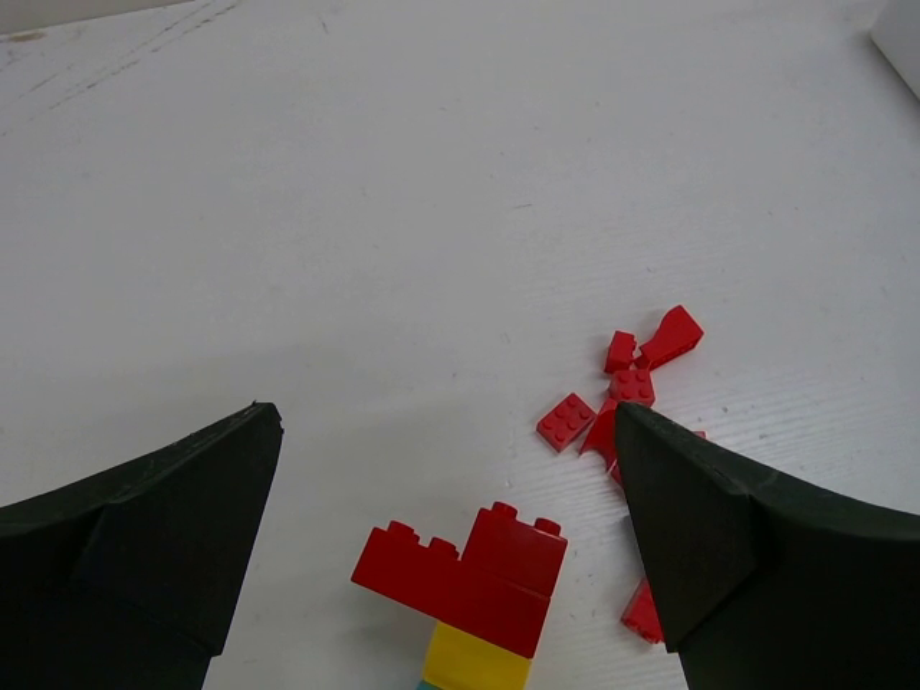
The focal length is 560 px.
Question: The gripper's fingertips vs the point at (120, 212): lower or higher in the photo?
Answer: Lower

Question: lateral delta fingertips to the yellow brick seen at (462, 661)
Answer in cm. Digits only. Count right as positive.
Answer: 0.5

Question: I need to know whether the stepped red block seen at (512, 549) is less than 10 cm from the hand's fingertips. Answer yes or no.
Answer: Yes

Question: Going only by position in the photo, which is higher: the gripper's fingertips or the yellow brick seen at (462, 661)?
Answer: The gripper's fingertips

